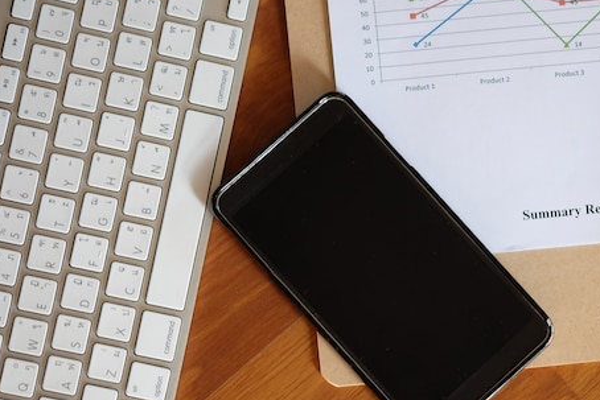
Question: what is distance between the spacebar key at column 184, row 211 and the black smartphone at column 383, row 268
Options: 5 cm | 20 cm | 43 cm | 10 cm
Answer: 10 cm

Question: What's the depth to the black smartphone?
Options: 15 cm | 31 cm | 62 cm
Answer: 62 cm

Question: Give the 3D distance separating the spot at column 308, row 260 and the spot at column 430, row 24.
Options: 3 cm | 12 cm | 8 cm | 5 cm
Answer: 12 cm

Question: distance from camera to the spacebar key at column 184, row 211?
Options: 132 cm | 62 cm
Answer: 62 cm

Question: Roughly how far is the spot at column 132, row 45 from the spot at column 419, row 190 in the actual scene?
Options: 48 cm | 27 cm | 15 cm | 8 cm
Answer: 15 cm

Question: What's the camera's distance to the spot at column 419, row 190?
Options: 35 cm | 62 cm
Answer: 62 cm

